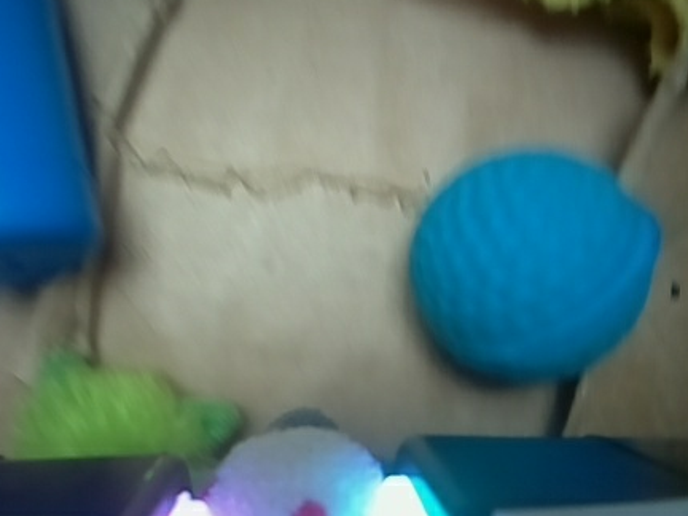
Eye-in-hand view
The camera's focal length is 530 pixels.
> Do you know how wide the blue knitted ball is?
3.8 cm
> Estimate the camera's range to the blue knitted ball.
7.8 cm
